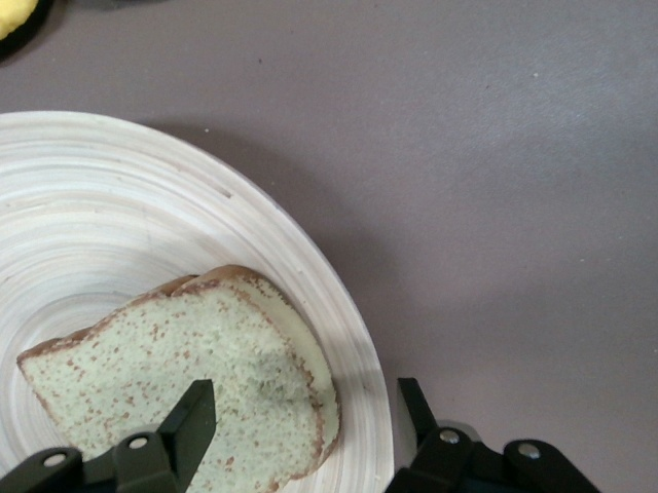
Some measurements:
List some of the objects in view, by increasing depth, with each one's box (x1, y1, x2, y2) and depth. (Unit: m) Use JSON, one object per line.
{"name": "bread slice", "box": [17, 266, 339, 493], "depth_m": 0.168}
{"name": "white wooden plate", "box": [0, 112, 393, 493], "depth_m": 0.186}

